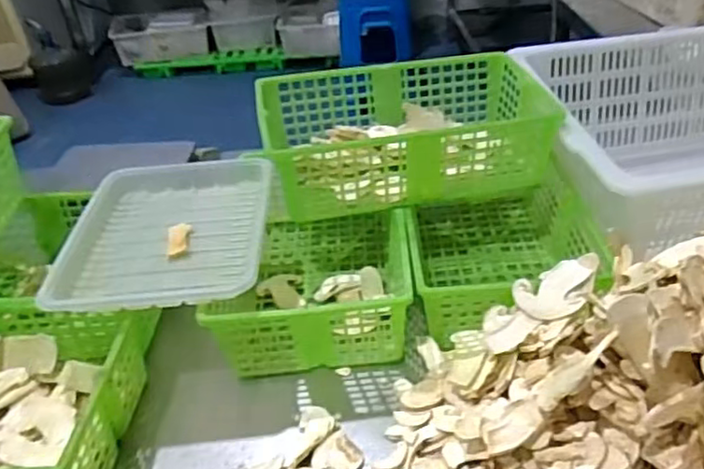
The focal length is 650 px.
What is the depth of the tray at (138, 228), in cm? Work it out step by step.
Edge pixels: (48, 268), (262, 248)
Physical size ≈ 24.2 cm
Size in pixels = √((262 − 48)² + (268 − 248)²) = 215 px
Distance = focal length × physical size ÷ size in pixels = 650 × 24.2 ÷ 215 = 73.2 cm
